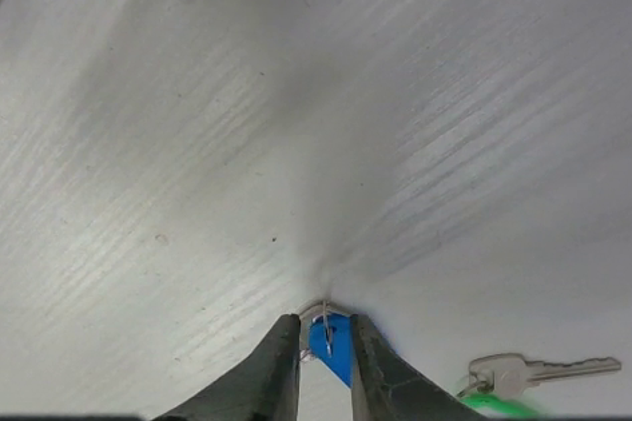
**Question:** Would the silver key seen at column 501, row 376 be in the half of this photo touching the neighbouring image if the neighbour went on the left?
(A) yes (B) no
**Answer:** (B)

**Question:** Drag the silver key seen at column 501, row 376 horizontally toward the nearest side edge of the frame. Which of its sides is at the front, right or left?
(A) right (B) left
**Answer:** (A)

